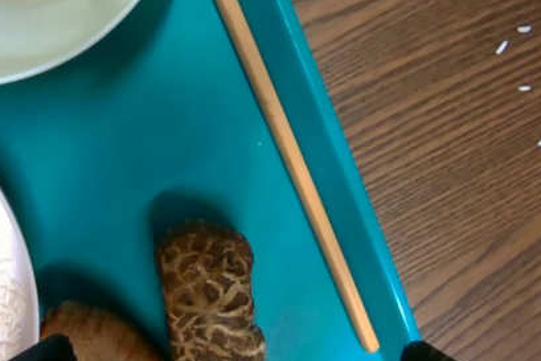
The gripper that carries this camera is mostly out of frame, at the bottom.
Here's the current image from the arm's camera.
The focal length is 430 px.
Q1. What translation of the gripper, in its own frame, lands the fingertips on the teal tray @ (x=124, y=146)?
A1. 4.2cm to the left, 2.2cm up, 8.1cm forward

